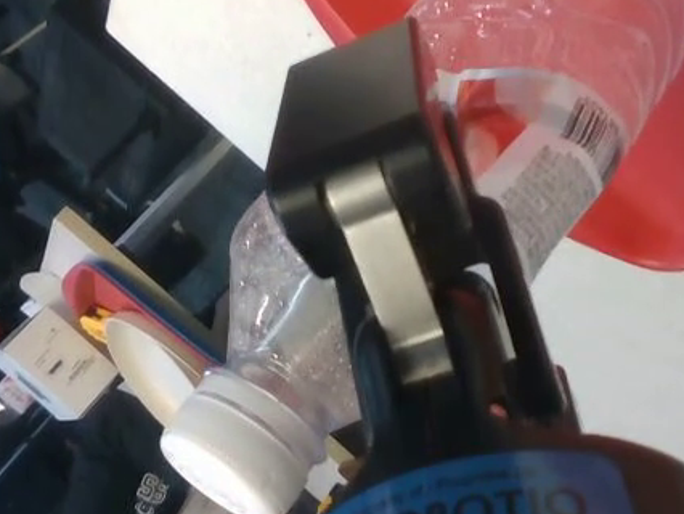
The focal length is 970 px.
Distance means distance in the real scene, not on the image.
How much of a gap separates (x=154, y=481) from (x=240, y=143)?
4.178 ft

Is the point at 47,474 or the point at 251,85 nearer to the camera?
the point at 251,85

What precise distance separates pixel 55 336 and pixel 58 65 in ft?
1.367

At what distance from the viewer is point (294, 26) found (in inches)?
20.50

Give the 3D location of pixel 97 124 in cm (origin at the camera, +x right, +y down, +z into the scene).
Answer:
(-38.7, -20.9, 155.0)

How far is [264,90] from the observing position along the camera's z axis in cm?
58.5

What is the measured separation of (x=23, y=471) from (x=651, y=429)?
3.867 m

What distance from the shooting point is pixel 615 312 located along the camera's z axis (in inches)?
21.00

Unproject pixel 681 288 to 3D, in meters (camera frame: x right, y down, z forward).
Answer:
(0.166, 0.016, 0.485)

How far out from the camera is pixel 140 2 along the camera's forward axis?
1.966 feet

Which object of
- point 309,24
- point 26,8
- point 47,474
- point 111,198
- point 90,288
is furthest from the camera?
point 47,474

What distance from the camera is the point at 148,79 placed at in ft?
4.649

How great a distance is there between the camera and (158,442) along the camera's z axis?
1692mm

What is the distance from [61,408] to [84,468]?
0.405 meters

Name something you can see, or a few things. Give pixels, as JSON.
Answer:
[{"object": "bottle", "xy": [575, 15]}]

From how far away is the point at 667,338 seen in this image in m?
0.522

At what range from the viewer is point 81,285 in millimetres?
1290

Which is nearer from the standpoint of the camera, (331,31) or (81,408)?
(331,31)
